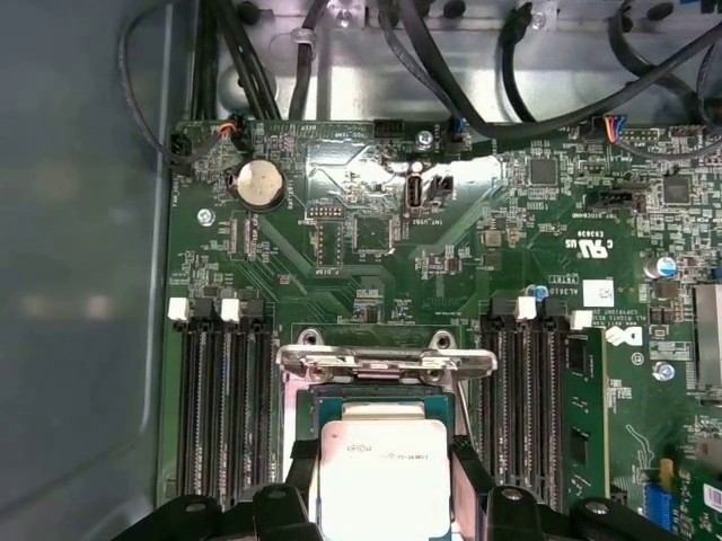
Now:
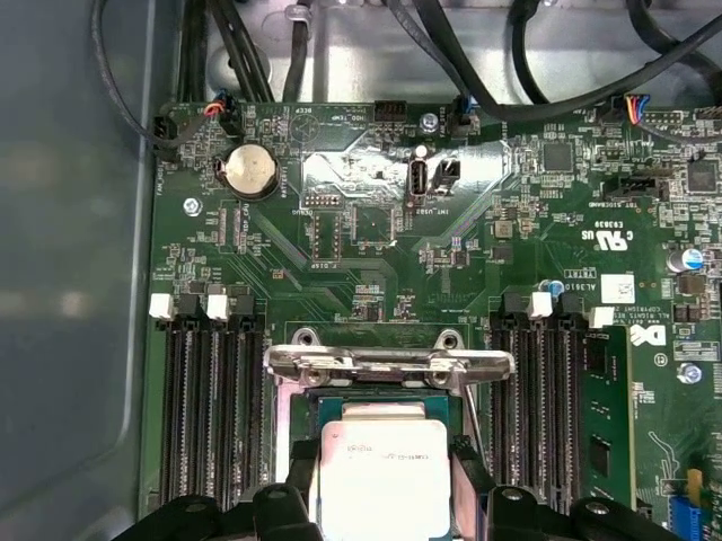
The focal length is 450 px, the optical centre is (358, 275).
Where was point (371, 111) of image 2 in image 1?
[371, 128]
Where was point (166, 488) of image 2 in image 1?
[182, 476]
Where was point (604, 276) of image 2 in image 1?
[585, 282]
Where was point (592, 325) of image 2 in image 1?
[573, 326]
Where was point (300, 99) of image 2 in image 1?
[305, 116]
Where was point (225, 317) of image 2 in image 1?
[237, 319]
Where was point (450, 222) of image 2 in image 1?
[444, 232]
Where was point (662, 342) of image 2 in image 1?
[639, 342]
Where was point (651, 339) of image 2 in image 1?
[629, 340]
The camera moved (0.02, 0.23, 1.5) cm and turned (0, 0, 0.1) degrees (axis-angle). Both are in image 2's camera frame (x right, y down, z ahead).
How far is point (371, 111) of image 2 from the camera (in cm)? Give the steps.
In image 1: (371, 128)
Lens distortion: small
Corrected for the turn = (371, 128) rotated by (0, 0, -0.1) degrees = (371, 128)
Disparity in y = 128 - 111 = 17 px
Pixels from centre = 128 - 275 = -147 px
Depth = (focal length * move down - pixels from centre * move ahead) / disparity = (450 * 0.23 - (-147) * 1.5) / 17 = (103.5 - (-220.5)) / 17 = 324 / 17 = 19.1 cm
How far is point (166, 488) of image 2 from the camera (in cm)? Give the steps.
In image 1: (182, 476)
Lens distortion: small
Corrected for the turn = (182, 476) rotated by (0, 0, -0.1) degrees = (182, 476)
Disparity in x = 182 - 166 = 16 px
Pixels from centre = 182 - 358 = -176 px
Depth = (focal length * move right - pixels from centre * move ahead) / disparity = (450 * 0.02 - (-176) * 1.5) / 16 = (9 - (-264)) / 16 = 273 / 16 = 17.1 cm
